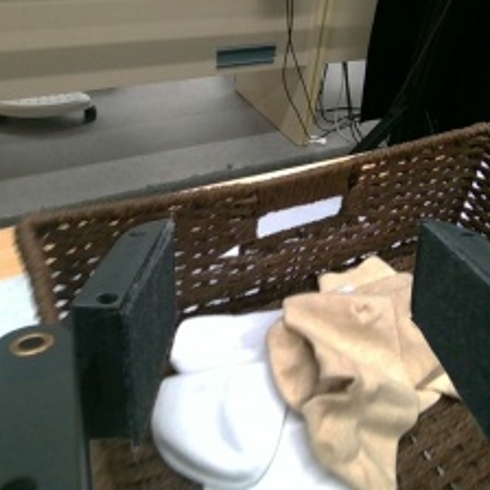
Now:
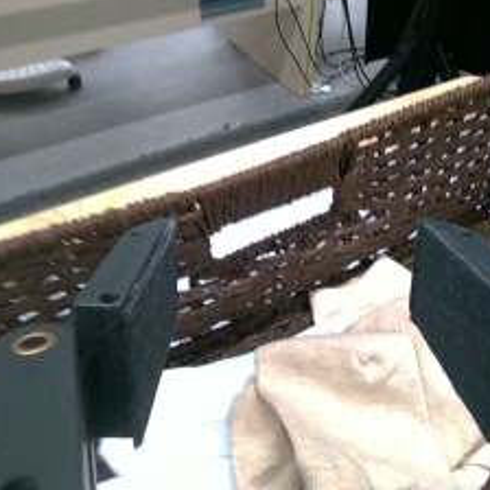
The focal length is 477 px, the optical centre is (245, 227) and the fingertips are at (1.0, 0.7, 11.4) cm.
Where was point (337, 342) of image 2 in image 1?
[341, 296]
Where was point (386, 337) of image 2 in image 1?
[374, 296]
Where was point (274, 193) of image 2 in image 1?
[304, 194]
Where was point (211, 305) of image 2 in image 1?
[251, 270]
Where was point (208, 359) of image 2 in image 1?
[243, 313]
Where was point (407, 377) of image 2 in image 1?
[387, 323]
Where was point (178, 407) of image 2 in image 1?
[223, 338]
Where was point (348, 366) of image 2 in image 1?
[348, 312]
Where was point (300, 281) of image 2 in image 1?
[312, 265]
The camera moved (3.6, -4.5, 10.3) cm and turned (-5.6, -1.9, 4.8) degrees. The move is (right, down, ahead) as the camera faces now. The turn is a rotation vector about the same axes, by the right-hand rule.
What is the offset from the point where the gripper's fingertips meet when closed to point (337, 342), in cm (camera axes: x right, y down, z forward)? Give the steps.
Same point in image 1: (341, 296)
Lens distortion: small
Without the rotation = (341, 296) rotated by (5.6, 1.9, -4.8) degrees = (360, 240)
Parallax in y = 240 - 342 = -102 px
Pixels from centre = 240 - 227 = 13 px
Depth = (focal length * move down - pixels from centre * move ahead) / parallax = (477 * (-4.5) - 13 * 10.3) / (-102) = (-2146.5 - 133.9) / (-102) = -2280.4 / (-102) = 22.4 cm
Right of the camera = (x - centre x) * depth / focal length = (337 - 245) * 22.4 / 477 = 4.3 cm
Down from the camera = (y - centre y) * depth / focal length = (342 - 227) * 22.4 / 477 = 5.4 cm
From the fingertips = (right, down, depth) - fingertips = (4.3, 5.4, 22.4) - (1.0, 0.7, 11.4) = (3.3, 4.7, 11.0) cm
Would closing now pinch that exact spot? no
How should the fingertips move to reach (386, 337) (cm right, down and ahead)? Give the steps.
Same point in image 1: (374, 296)
Lens distortion: small
Without the rotation = (374, 296) rotated by (5.6, 1.9, -4.8) degrees = (393, 238)
Parallax in y = 238 - 337 = -99 px
Pixels from centre = 238 - 227 = 11 px
Depth = (focal length * move down - pixels from centre * move ahead) / parallax = (477 * (-4.5) - 11 * 10.3) / (-99) = (-2146.5 - 113.3) / (-99) = -2259.8 / (-99) = 22.8 cm
Right of the camera = (x - centre x) * depth / focal length = (386 - 245) * 22.8 / 477 = 6.7 cm
Down from the camera = (y - centre y) * depth / focal length = (337 - 227) * 22.8 / 477 = 5.3 cm
From the fingertips = (right, down, depth) - fingertips = (6.7, 5.3, 22.8) - (1.0, 0.7, 11.4) = (5.7, 4.6, 11.4) cm
Would closing now pinch that exact spot? no
